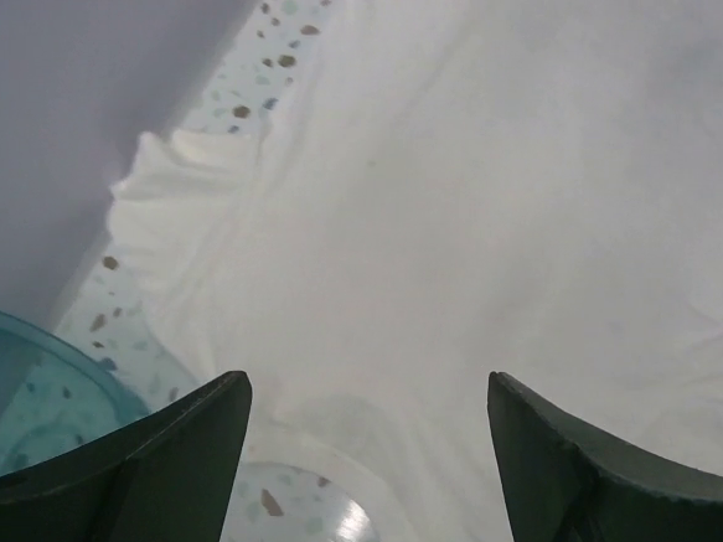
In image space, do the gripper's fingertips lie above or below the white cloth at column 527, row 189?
The gripper's fingertips appear below the white cloth at column 527, row 189 in the shot.

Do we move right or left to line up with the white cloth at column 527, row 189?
I'm going with right.

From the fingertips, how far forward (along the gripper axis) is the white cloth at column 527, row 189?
About 28 centimetres along the axis.

